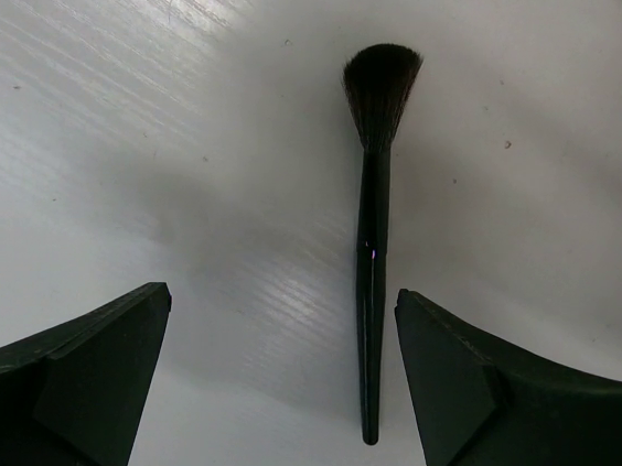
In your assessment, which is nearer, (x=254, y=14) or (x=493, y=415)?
(x=493, y=415)

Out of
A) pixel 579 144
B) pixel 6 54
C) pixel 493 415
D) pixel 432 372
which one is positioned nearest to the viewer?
pixel 493 415

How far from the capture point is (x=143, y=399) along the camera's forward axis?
0.419 ft

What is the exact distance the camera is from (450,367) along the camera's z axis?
97 millimetres

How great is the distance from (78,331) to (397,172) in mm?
119

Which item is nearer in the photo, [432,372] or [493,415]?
[493,415]

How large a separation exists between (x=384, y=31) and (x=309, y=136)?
0.138 ft

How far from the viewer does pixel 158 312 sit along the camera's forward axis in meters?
0.14

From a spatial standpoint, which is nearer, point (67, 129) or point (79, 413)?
point (79, 413)

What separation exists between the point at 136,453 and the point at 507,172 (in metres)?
0.21

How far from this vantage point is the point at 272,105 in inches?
5.99

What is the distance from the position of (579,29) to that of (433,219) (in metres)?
0.08

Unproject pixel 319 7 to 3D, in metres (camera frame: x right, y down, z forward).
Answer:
(0.003, -0.073, 0.142)

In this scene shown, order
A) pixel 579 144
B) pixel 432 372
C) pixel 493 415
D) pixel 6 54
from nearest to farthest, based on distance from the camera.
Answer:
pixel 493 415 < pixel 432 372 < pixel 6 54 < pixel 579 144

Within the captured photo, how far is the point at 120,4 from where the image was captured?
0.14 meters

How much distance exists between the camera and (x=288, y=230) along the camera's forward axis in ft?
0.56

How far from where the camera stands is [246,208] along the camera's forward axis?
0.17 meters

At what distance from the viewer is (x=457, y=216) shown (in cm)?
17.5

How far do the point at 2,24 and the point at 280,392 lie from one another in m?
0.18

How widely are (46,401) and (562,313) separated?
20.4 cm

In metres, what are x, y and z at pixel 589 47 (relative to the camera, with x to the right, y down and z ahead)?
(0.097, -0.064, 0.155)

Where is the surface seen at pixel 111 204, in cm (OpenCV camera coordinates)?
(-7.5, -1.1, 16.0)

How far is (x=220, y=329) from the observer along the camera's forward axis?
0.605 ft
